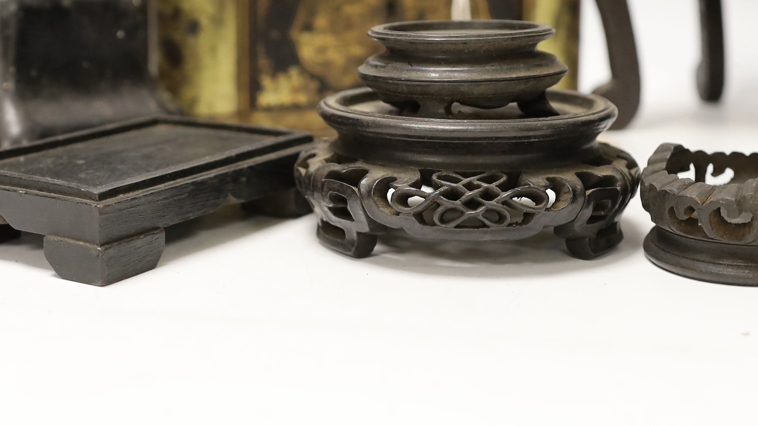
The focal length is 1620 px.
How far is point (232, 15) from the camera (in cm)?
84.2
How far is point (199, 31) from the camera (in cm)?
84.0
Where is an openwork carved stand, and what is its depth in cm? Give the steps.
Pixel: (466, 145)
Edges: (304, 154), (633, 162)
Size in pixels = √((633 − 304)² + (162 − 154)²) = 329 px
Real size ≈ 13.0 cm
Depth = focal length × real size / size in pixels = 1620 × 13.0 / 329 = 64.0 cm
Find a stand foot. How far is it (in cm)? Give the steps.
Pixel: (103, 257)
Edges: (48, 261), (163, 251)
Size in pixels = √((163 − 48)² + (261 − 251)²) = 115 px
Real size ≈ 4.4 cm
Depth = focal length × real size / size in pixels = 1620 × 4.4 / 115 = 62.0 cm
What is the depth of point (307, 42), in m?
0.846
